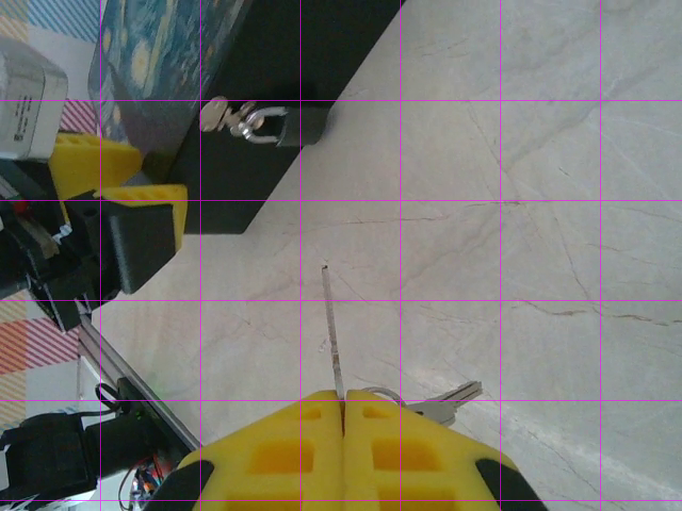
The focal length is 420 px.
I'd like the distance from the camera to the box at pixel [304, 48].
8.9 in.
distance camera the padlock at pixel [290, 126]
9.9 in.
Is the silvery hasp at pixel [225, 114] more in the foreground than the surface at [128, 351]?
Yes.
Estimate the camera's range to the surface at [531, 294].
7.5 in.
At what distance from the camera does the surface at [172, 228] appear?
9.5 in.
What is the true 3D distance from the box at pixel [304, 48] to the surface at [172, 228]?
4.9 in.
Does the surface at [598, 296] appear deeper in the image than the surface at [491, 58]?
No.
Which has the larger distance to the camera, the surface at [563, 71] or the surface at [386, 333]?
The surface at [386, 333].
